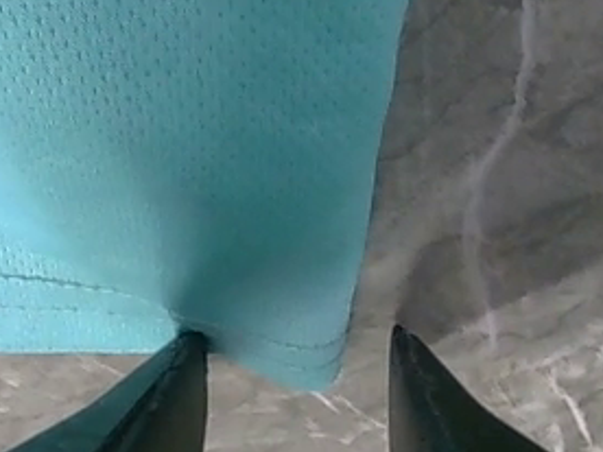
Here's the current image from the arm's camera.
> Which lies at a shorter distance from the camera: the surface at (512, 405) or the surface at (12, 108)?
The surface at (12, 108)
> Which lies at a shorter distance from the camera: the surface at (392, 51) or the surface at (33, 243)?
The surface at (392, 51)
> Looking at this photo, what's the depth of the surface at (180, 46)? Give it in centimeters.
10.3 centimeters
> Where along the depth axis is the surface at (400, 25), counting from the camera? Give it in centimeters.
10.3 centimeters
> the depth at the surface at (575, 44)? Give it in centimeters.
10.5 centimeters
